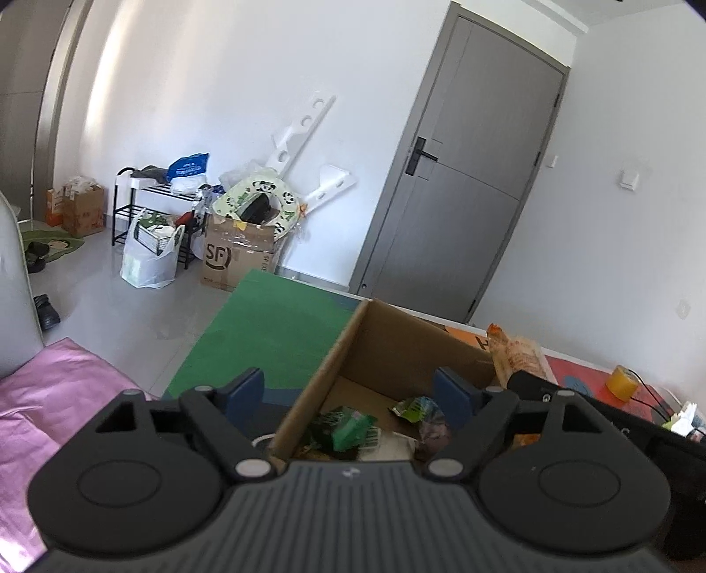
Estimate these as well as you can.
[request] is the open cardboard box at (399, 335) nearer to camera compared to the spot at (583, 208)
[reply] yes
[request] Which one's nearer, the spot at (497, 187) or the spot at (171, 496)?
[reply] the spot at (171, 496)
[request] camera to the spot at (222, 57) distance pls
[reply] 142.2 cm
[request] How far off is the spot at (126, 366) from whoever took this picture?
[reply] 105.7 cm
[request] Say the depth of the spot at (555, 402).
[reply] 8.3 cm
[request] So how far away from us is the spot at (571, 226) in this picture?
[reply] 131.6 cm
